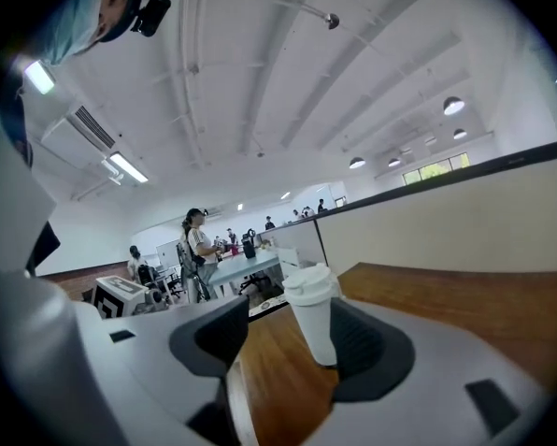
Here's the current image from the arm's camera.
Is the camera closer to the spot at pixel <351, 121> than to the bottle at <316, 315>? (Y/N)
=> N
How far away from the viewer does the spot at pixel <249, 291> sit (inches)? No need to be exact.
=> approx. 102 inches
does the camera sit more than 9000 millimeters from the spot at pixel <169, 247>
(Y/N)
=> N
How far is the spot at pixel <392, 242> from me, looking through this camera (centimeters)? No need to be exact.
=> approx. 44 centimeters
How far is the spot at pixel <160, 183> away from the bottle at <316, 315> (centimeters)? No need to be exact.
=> approx. 501 centimeters
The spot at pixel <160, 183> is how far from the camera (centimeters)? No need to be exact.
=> approx. 347 centimeters
